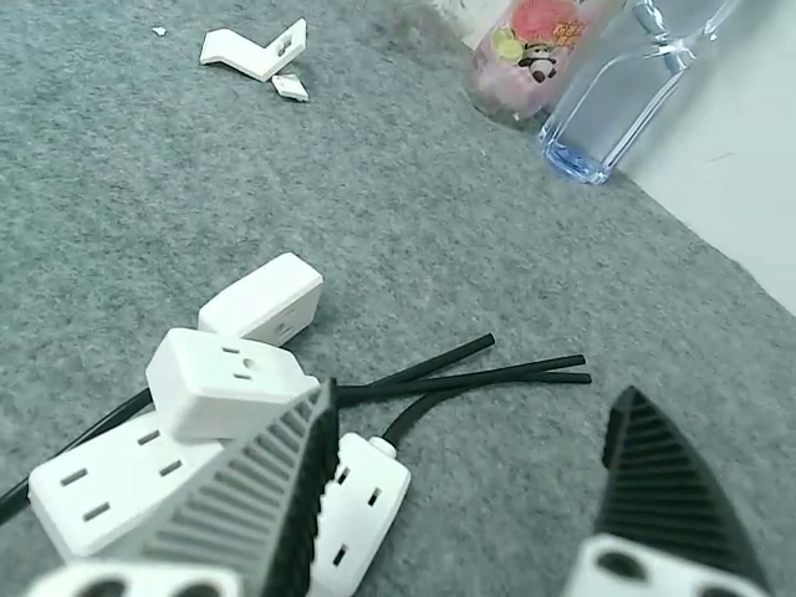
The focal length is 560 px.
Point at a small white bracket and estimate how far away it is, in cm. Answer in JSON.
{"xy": [255, 51], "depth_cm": 28.4}
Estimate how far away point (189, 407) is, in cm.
14.2
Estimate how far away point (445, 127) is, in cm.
31.8
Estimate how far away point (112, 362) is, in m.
0.17
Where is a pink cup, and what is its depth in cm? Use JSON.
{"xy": [529, 37], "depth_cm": 31.5}
